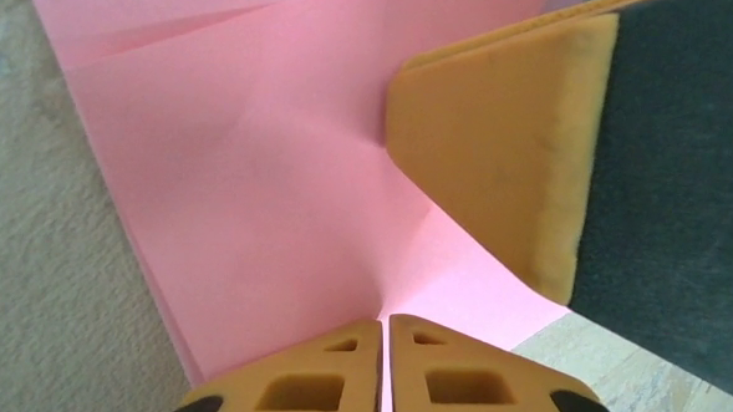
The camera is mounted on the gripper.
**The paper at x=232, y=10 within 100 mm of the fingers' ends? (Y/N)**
Y

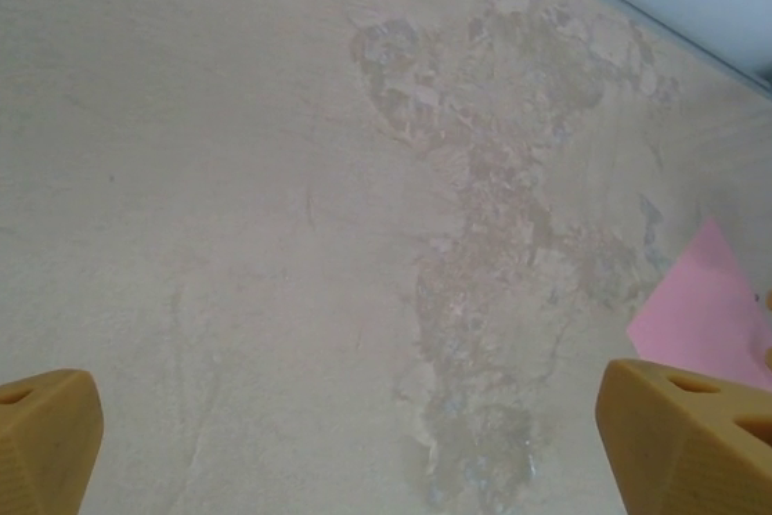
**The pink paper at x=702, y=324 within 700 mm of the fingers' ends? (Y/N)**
Y

